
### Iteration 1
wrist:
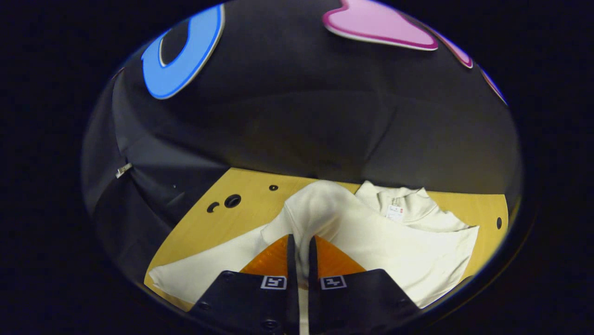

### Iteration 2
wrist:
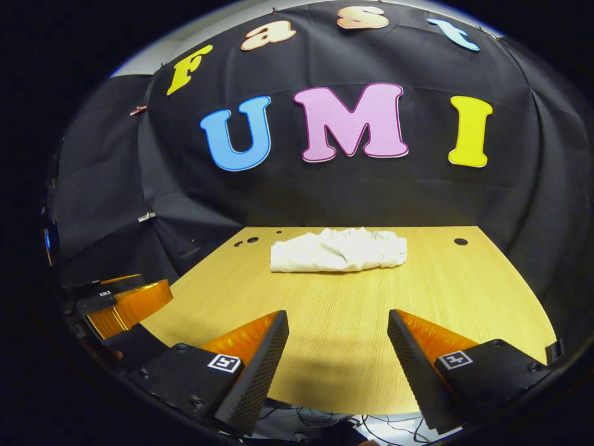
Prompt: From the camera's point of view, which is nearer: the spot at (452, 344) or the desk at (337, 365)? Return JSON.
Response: {"answer": "spot at (452, 344)"}

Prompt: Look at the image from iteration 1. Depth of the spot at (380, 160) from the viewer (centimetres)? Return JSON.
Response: {"answer_cm": 25.6}

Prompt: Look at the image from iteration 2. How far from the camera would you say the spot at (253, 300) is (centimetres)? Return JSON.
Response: {"answer_cm": 50.4}

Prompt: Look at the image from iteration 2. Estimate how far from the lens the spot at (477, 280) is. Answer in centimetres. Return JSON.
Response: {"answer_cm": 36.1}

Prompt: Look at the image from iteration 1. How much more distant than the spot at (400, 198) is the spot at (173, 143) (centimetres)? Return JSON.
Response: {"answer_cm": 15.7}

